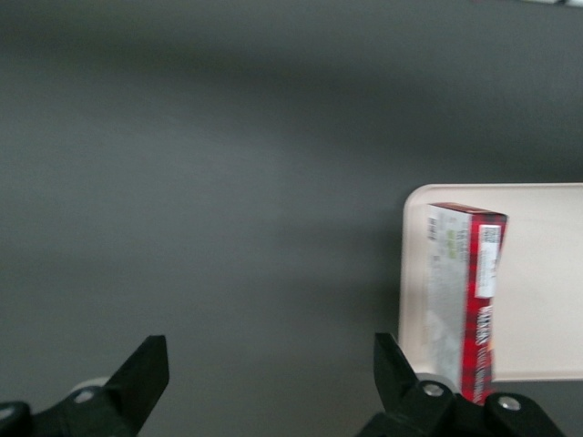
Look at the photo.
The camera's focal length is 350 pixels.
(1) How far does the spot at (108, 127) sit from the tray located at (542, 273)?
Solution: approximately 0.576 m
(2) Which object has the greater depth, the box located at (465, 300) or the tray located at (542, 273)?
Solution: the tray
(3) How far away does the spot at (441, 405) sit from the point where this was shot?
Solution: approximately 0.096 m
(4) Any idea how far the spot at (126, 186) is from the box located at (465, 300)?
Solution: approximately 0.409 m
(5) Estimate the camera's range to the spot at (67, 267).
Solution: approximately 0.443 m
(6) distance the spot at (514, 411) and the spot at (441, 405)
Solution: approximately 0.017 m
(7) Find the depth of the spot at (108, 127).
Solution: approximately 0.422 m
